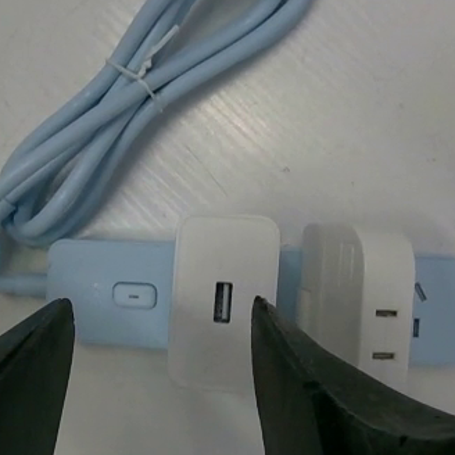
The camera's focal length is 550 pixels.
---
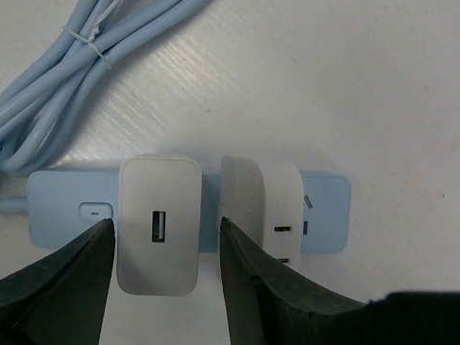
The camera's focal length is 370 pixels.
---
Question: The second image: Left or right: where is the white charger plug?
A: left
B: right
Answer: A

